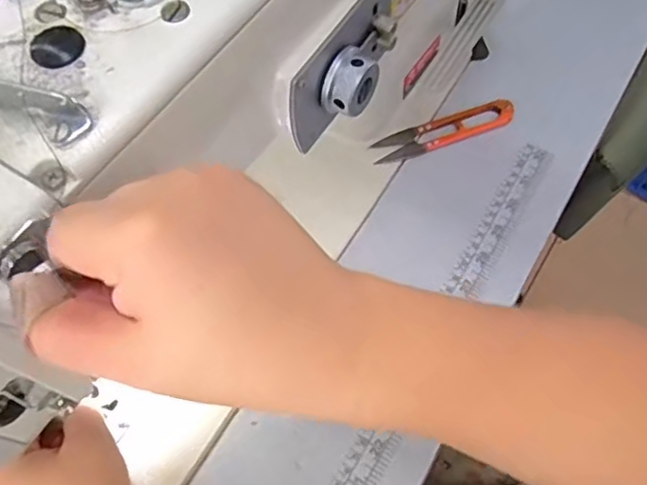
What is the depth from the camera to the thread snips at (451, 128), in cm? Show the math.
Edge pixels: (374, 162), (514, 114)
True size parallel to the image plane ~ 11.7 cm
Size in the image = sqrt((514 - 374)**2 + (162 - 114)**2) = 148 px
Focal length ~ 630 px
Depth = focal length * true size / size in the image = 630 * 11.7 / 148 = 49.8 cm
